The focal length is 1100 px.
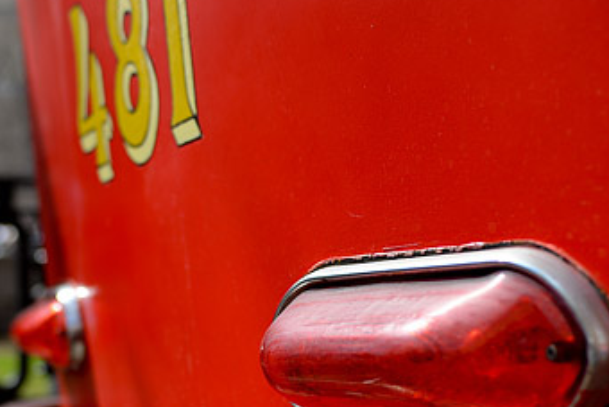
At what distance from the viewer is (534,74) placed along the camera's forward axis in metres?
0.91

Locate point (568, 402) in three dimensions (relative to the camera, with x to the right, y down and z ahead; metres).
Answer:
(0.20, 0.15, 0.84)

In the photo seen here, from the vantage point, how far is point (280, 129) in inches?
46.3

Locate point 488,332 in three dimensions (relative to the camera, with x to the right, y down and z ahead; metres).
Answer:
(0.14, 0.10, 0.85)

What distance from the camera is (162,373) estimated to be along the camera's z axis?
1.49 m

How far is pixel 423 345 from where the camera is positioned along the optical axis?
874 millimetres

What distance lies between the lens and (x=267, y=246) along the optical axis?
1205 mm

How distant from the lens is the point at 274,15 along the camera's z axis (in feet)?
3.87

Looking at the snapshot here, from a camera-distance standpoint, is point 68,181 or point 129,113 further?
point 68,181

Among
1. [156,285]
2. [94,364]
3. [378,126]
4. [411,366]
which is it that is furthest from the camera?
[94,364]

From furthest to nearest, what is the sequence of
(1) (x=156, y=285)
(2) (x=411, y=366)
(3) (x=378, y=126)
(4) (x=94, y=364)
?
(4) (x=94, y=364)
(1) (x=156, y=285)
(3) (x=378, y=126)
(2) (x=411, y=366)

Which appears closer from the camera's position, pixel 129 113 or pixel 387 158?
pixel 387 158

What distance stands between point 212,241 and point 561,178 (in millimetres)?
534

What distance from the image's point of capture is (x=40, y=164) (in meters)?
2.10

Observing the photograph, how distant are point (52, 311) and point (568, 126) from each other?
120 cm

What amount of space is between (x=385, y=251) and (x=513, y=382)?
22 cm

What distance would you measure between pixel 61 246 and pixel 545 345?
1295 mm

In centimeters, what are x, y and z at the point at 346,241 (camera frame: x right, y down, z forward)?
(4, 4, 108)

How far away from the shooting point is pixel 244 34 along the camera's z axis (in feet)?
4.03

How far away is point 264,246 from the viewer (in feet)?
3.98

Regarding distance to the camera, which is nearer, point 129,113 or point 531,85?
point 531,85

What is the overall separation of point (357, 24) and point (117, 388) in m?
0.83

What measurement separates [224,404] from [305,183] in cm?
33
